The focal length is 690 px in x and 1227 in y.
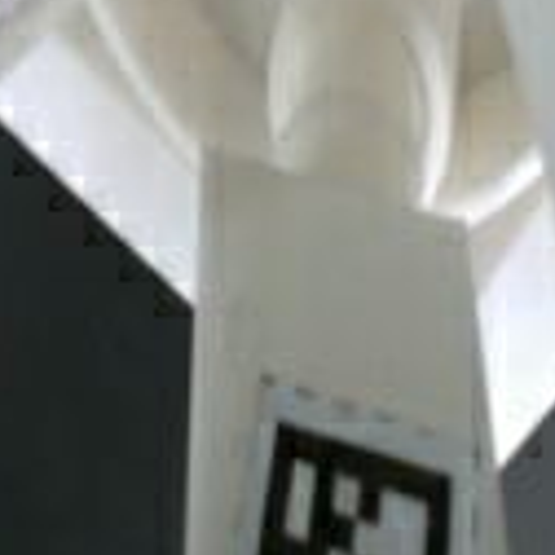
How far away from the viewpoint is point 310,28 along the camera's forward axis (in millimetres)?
106

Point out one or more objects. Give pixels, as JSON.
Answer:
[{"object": "seat", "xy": [266, 46]}]

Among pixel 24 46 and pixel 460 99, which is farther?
pixel 460 99

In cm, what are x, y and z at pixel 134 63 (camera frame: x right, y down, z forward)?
(-2.7, -2.2, 13.1)

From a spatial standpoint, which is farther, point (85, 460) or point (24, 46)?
point (85, 460)

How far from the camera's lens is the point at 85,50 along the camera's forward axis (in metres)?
0.134

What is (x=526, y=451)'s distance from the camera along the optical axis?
0.181 m

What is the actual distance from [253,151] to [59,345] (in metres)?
0.108

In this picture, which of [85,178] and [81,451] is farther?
[81,451]

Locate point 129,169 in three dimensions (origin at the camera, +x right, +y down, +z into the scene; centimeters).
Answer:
(-3.0, -1.2, 14.2)

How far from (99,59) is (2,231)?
0.089 meters

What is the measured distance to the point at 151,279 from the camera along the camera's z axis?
0.651 feet

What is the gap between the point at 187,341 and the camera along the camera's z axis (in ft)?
0.670

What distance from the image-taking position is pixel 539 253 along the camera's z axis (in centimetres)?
12.0

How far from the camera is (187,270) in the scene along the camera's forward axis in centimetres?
14.8

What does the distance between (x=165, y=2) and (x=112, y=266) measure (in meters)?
0.073

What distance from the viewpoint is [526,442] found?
0.592 ft

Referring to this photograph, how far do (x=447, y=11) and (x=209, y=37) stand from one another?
0.163 ft
